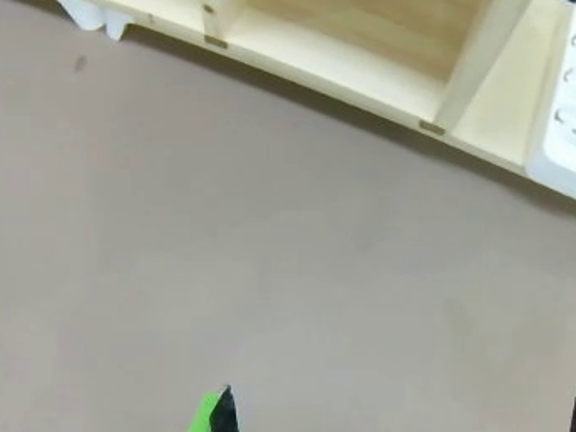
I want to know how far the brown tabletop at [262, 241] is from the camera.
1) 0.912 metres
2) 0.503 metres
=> 2) 0.503 metres
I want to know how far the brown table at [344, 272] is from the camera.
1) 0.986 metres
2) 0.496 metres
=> 2) 0.496 metres
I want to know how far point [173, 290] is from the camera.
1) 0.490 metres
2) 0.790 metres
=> 1) 0.490 metres
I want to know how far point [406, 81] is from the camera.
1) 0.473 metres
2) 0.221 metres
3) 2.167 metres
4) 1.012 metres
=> 1) 0.473 metres
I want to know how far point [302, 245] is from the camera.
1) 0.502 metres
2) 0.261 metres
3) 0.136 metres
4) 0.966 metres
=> 1) 0.502 metres
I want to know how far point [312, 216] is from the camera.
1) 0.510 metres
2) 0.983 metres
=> 1) 0.510 metres
